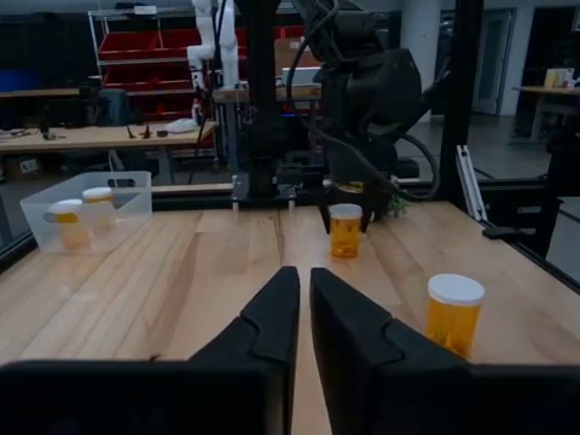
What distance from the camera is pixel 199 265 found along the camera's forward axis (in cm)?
53.7

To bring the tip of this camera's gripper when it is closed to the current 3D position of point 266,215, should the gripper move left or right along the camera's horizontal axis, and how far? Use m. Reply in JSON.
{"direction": "left", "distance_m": 0.050}

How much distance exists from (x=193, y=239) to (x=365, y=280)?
28.4cm

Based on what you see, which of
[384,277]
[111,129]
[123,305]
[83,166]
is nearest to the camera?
[123,305]

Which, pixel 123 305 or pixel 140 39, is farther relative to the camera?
pixel 140 39

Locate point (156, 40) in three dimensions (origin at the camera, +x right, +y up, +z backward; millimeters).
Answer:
(-1185, 1567, -3414)

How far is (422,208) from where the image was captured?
73.3 cm

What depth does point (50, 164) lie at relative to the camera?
3.55m

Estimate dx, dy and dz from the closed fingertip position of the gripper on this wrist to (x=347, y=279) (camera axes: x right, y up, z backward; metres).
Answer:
(0.065, -0.058, -0.380)

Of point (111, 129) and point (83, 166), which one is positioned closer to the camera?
point (111, 129)

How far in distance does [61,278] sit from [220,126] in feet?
6.48

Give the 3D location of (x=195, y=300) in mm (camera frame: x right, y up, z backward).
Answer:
(-112, -97, -454)

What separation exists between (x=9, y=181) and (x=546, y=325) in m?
4.28

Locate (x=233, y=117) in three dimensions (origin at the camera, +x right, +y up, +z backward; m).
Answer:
(-0.339, 0.596, -2.335)

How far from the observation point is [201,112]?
2.27 meters

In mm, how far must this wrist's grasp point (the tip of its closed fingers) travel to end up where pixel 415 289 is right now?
389

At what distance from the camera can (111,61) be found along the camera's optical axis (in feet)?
11.18

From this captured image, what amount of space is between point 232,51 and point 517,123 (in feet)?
14.41

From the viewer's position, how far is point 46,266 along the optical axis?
542mm

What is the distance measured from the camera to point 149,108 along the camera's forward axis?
137.24 inches

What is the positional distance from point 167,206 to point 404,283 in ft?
1.57

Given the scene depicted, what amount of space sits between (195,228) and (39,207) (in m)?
0.23

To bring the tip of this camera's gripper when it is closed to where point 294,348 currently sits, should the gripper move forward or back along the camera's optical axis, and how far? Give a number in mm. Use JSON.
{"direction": "back", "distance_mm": 36}

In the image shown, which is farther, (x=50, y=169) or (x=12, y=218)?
(x=50, y=169)

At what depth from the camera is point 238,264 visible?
0.54 m

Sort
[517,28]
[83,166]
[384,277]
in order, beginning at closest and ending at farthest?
[384,277]
[83,166]
[517,28]

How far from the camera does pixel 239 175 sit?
84.6 centimetres
